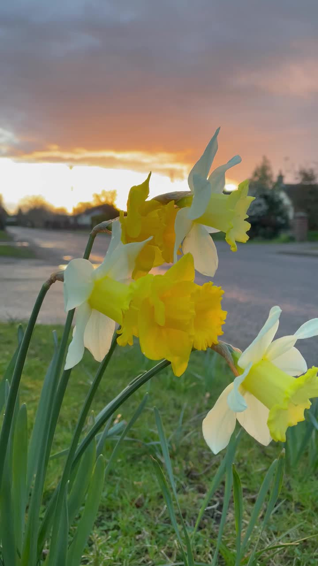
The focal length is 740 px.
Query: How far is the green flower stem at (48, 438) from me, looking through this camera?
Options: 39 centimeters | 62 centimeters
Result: 39 centimeters
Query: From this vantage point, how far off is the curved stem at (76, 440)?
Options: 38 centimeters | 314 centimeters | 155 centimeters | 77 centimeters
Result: 38 centimeters
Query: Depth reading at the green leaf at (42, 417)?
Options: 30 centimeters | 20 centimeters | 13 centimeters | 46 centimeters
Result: 46 centimeters
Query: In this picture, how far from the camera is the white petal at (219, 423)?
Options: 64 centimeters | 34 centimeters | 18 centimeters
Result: 34 centimeters
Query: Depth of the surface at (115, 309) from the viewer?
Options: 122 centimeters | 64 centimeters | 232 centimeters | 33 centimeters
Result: 33 centimeters
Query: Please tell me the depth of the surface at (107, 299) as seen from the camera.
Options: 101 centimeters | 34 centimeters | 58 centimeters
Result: 34 centimeters
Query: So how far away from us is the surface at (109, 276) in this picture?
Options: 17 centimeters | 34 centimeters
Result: 34 centimeters
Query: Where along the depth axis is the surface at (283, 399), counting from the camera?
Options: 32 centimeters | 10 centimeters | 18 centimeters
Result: 32 centimeters
